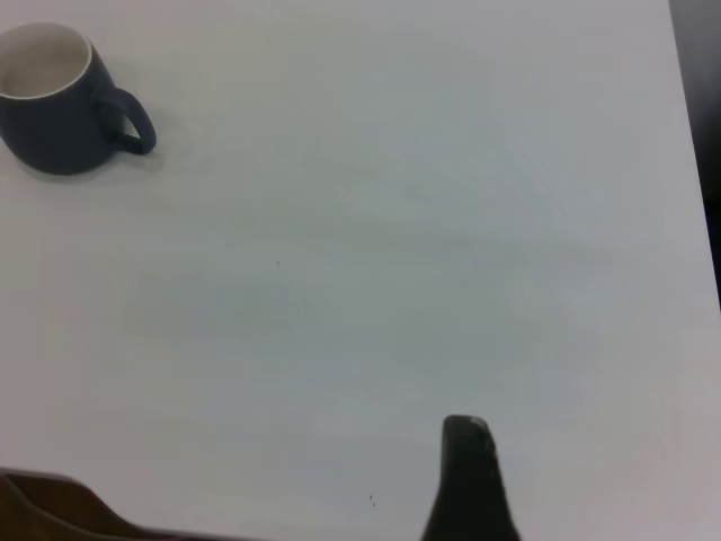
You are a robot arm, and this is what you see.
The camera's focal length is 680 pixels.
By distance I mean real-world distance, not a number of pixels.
The spot at pixel (457,520) and the spot at pixel (187,467) are 39 cm apart.
The spot at pixel (375,250) and the grey cup at (58,103) are 25 cm apart.
The spot at pixel (488,210) and the spot at pixel (633,512) are 24 cm apart.
The spot at pixel (399,346) and the spot at pixel (486,223) are 13 cm apart.
In this image, the depth of the spot at pixel (187,467) is roughly 45 cm.
The range from the camera to the grey cup at (58,103) is 49 cm.
The spot at pixel (399,346) appears at a camera distance of 50 cm.
